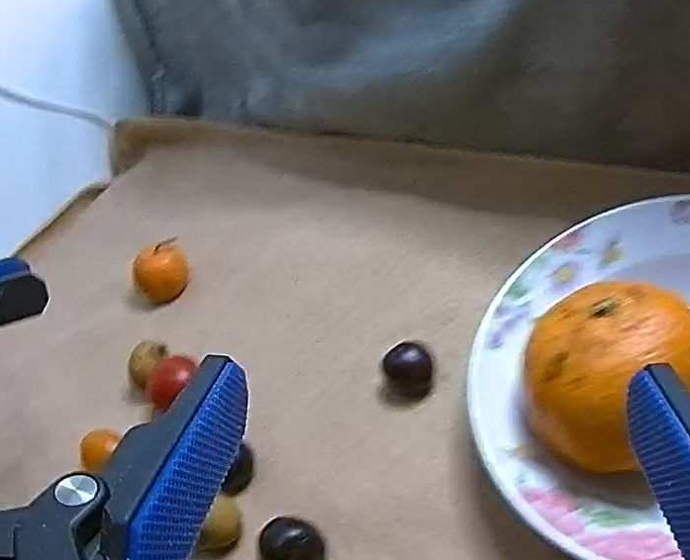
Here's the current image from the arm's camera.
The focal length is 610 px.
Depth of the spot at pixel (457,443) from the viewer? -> 24.4 centimetres
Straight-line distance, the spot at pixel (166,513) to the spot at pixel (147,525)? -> 0.6 centimetres
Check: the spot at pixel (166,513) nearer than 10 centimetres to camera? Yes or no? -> yes
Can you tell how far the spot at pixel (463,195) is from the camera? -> 34.5 centimetres
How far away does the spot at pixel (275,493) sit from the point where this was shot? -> 25.7 centimetres
